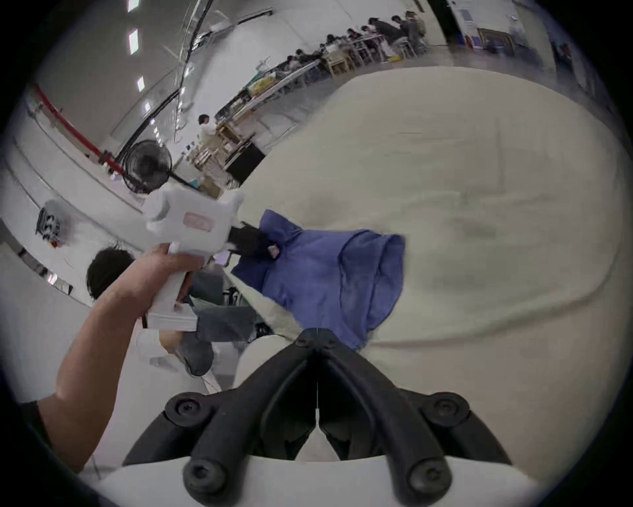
Give me the depth of the spot at pixel column 323, row 206. Give it in centimeters. Return JSON.
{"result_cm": 43.9}

How far back from the lens is the spot at pixel column 308, row 160? Give it in centimeters. Return JSON.
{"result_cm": 58.5}

Find the distance between the spot at pixel column 332, row 150 and the spot at pixel column 323, row 206. Give it in centimeters. Return JSON.
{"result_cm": 24.1}

depth from camera for the spot at pixel column 302, row 219
Give it in centimeters. Return JSON.
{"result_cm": 45.9}

camera to the spot at pixel column 387, row 250 distance pls
Give it in centimeters. Return JSON.
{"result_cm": 29.5}

Estimate the real-world distance between the spot at pixel column 429, row 321 and the spot at pixel column 302, row 219. Give it in centimeters. Return JSON.
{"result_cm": 35.4}

Camera distance of the spot at pixel column 364, row 107? Give it in centimeters. Return JSON.
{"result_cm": 59.8}

